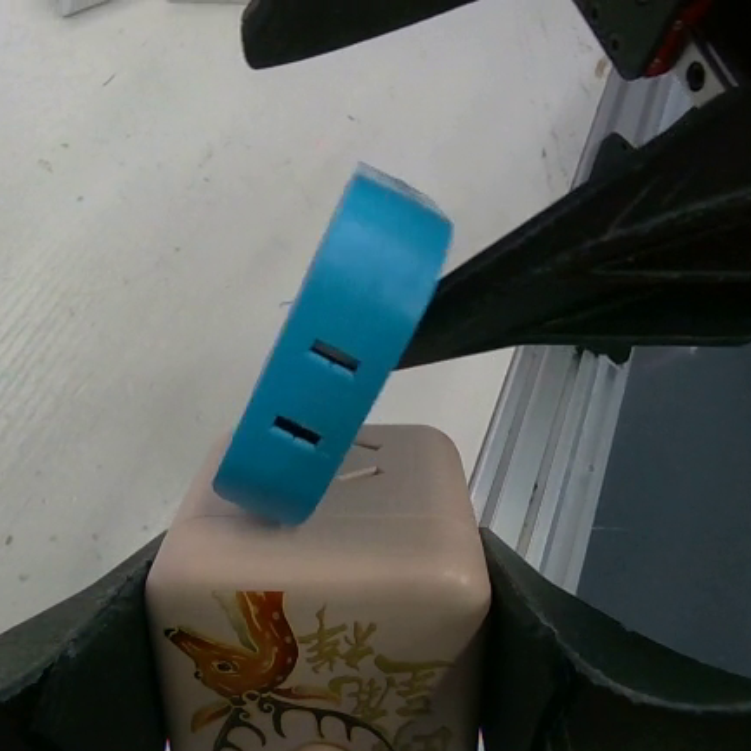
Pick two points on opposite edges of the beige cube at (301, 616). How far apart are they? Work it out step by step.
True size ≈ 5.3 cm
Edges: (148, 616), (486, 616)
Size in pixels = 486 − 148 = 338 px
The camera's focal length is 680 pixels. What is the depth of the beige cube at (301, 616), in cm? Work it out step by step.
Distance from the camera = focal length × true size / size in pixels = 680 × 5.3 / 338 = 10.7 cm
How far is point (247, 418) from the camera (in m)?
0.100
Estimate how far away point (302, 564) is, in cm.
10.5
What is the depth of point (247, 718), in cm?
11.5
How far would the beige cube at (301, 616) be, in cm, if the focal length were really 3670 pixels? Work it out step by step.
Distance from the camera = focal length × true size / size in pixels = 3670 × 5.3 / 338 = 57.5 cm
